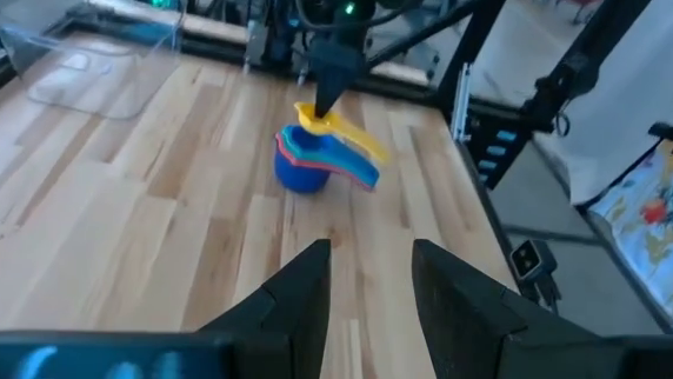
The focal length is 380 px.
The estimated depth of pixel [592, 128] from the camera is 105.8 in.
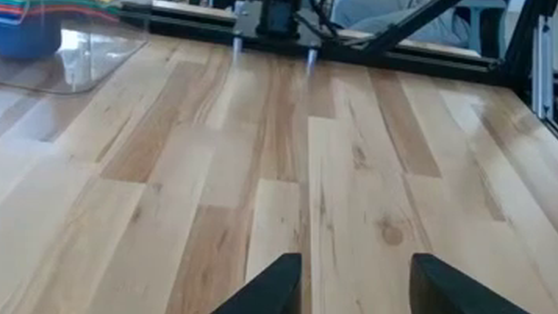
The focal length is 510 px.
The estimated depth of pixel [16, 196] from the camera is 15.1 in.
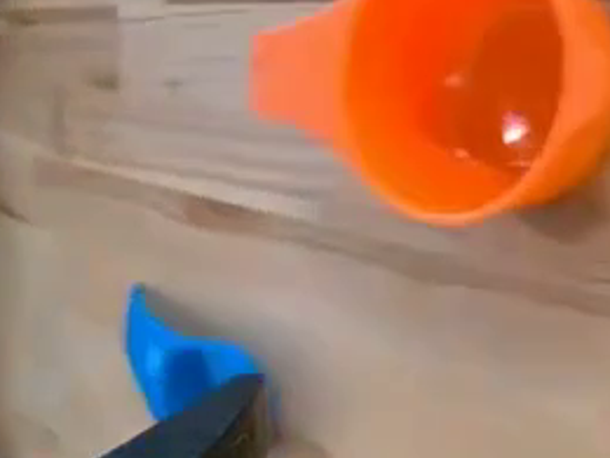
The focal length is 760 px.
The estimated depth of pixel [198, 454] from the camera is 3.0 in.
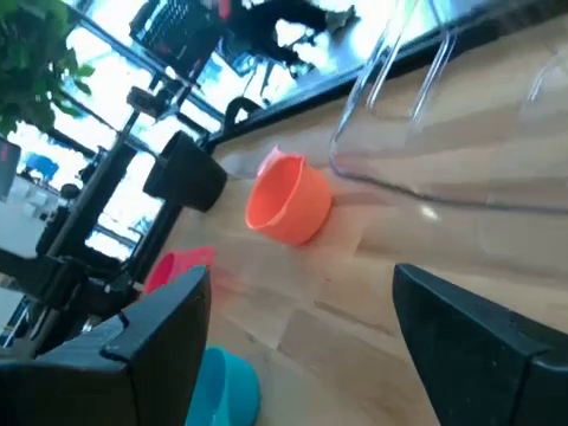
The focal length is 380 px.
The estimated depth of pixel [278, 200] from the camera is 15.1 in.
